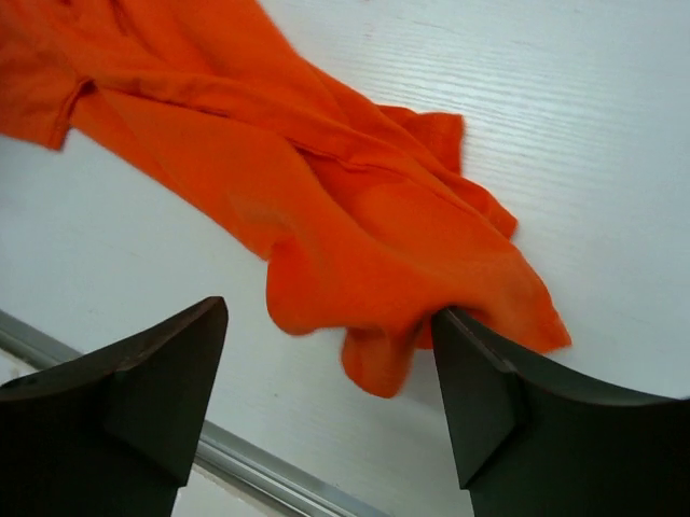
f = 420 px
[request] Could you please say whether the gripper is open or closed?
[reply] It is open.
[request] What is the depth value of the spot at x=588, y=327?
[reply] 0.224m
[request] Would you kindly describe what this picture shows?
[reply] A crumpled orange piece of fabric lies on a white surface, with two dark gripper fingers in the foreground.
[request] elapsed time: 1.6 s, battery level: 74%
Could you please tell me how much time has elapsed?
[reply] The elapsed time is 1.6 seconds.
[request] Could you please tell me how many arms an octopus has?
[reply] Eight arms
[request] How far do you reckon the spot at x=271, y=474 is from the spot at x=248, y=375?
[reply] 0.070m
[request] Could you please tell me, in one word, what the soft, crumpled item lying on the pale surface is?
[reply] Cloth
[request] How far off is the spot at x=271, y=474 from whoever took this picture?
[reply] 0.290m
